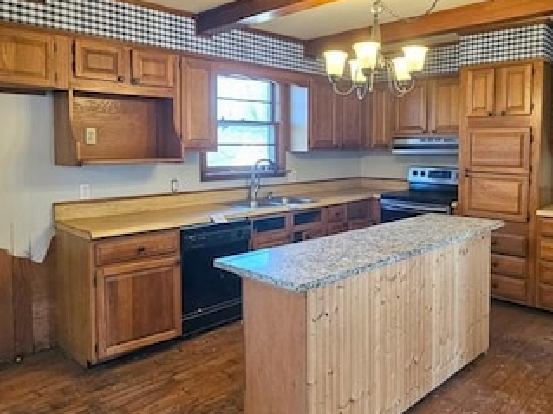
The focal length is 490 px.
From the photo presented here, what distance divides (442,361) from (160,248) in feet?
6.53

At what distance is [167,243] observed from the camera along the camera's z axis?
11.6 feet

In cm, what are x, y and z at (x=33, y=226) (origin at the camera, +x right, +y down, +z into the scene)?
(-165, 11, 353)

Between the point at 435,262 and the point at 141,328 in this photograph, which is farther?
the point at 141,328

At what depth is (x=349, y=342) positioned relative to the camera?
7.39 ft

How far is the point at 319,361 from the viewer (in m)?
2.13

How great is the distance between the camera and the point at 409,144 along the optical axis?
16.8ft

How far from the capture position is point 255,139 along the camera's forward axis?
4.86m

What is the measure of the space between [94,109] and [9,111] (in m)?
0.56

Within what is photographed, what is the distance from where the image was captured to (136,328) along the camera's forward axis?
345 cm

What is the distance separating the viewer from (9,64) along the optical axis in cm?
312

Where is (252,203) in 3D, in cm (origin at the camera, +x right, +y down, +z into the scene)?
(-20, -5, 445)

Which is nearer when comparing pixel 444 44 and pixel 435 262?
pixel 435 262

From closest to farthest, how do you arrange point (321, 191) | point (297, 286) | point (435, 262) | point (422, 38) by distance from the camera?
point (297, 286) → point (435, 262) → point (422, 38) → point (321, 191)

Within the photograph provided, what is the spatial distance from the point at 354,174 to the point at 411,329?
348cm

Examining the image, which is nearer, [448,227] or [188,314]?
[448,227]

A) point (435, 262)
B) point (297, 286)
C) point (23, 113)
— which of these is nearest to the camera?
point (297, 286)

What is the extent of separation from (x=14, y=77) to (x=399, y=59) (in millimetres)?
2386

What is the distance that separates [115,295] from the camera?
10.9 ft

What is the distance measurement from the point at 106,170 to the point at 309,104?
7.07 ft

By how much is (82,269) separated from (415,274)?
2114 mm

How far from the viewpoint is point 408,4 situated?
11.7 ft

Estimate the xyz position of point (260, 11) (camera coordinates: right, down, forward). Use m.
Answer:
(-0.10, -1.42, 3.44)
